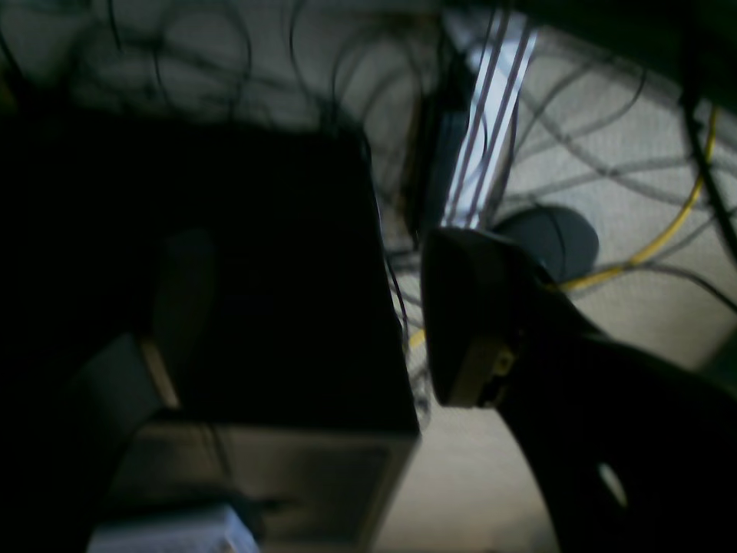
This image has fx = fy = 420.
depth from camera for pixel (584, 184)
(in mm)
604 mm
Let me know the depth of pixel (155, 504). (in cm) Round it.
28 cm
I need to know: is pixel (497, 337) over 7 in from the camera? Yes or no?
no
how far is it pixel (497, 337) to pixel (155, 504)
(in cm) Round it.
31 cm
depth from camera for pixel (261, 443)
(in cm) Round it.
25 cm
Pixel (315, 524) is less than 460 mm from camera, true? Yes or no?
yes
